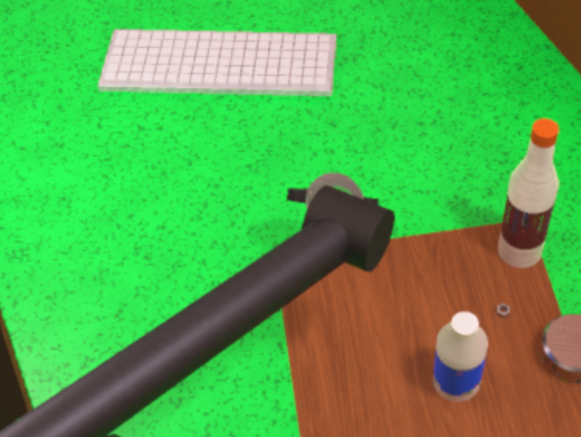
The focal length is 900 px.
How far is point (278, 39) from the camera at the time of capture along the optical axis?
4.865 ft

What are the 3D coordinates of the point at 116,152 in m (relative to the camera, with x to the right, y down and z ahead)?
(-0.252, -0.094, 1.377)

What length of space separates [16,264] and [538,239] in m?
0.70

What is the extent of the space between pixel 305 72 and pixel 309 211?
54.3 centimetres

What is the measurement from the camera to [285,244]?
89.8cm

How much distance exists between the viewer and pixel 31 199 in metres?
1.33

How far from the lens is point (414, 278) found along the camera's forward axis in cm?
119.0

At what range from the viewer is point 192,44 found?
148.9 cm

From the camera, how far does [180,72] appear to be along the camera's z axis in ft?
4.76

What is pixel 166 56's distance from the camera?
1.48 metres

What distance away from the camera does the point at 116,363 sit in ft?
2.56

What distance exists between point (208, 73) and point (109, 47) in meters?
0.17

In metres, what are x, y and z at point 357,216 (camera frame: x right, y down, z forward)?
(0.067, -0.002, 0.919)
